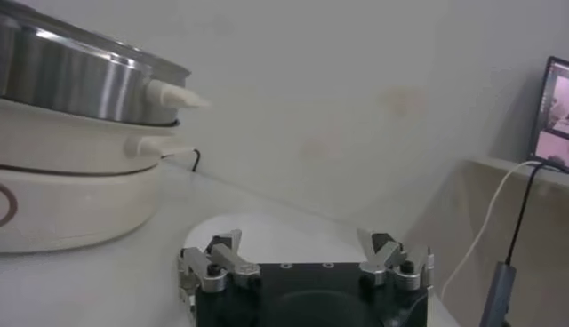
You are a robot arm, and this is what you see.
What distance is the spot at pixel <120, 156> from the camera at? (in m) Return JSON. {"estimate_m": 0.303}
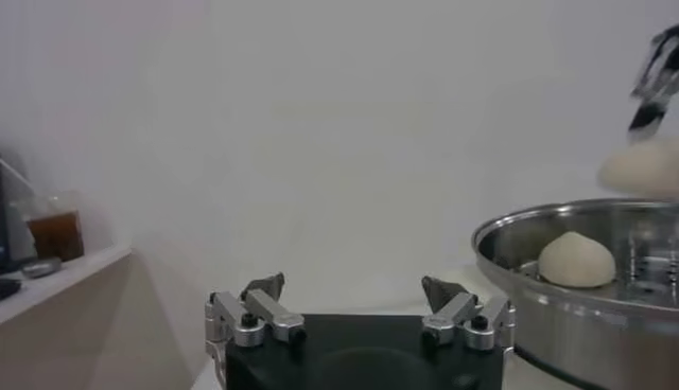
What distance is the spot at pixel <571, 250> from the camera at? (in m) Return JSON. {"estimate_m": 0.396}
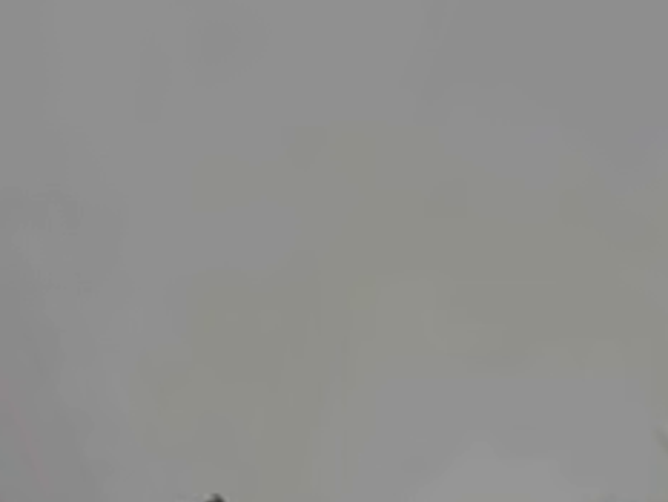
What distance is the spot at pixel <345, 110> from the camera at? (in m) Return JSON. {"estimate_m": 0.633}
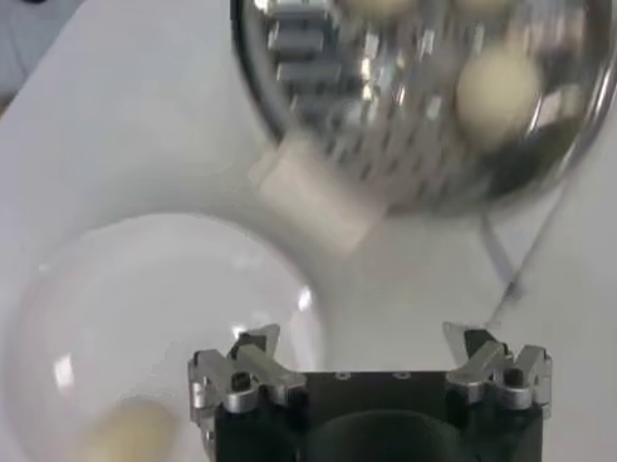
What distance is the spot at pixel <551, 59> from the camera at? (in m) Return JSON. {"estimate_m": 0.339}
